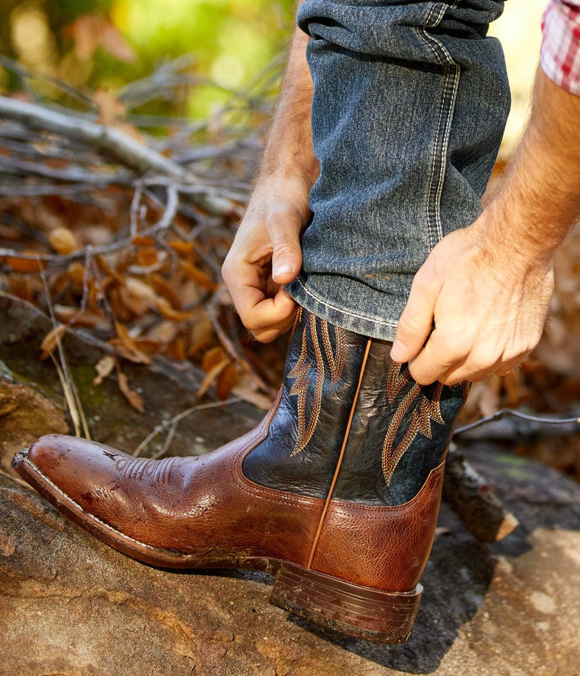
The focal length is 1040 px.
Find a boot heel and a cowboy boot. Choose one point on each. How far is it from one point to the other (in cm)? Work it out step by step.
Boot heel: at (345, 605), depth ≈ 69.9 cm
Cowboy boot: at (286, 489), depth ≈ 71.7 cm
Gap in the image plane ≈ 8.5 cm
Depth gap = 71.7 − 69.9 = 1.8 cm
Total distance = √(gap in the image plane² + depth gap²) = √(8.5² + 1.8²) = 8.7 cm
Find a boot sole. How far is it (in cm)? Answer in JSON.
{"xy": [289, 577], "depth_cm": 71.4}
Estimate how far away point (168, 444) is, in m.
0.887
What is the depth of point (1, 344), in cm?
88.4
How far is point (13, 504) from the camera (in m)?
0.718
